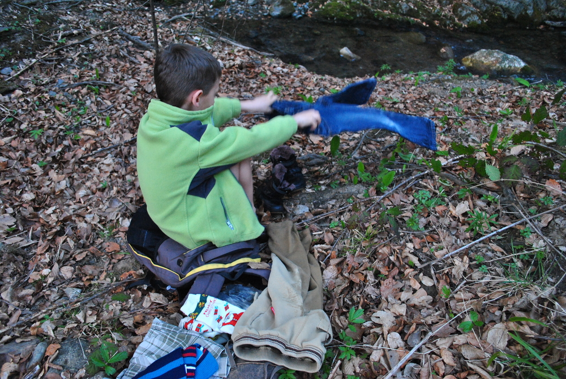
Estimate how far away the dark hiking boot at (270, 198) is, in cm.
329.7
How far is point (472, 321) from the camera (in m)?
2.058
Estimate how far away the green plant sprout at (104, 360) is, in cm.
220.9
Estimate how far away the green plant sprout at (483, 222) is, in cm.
262.5
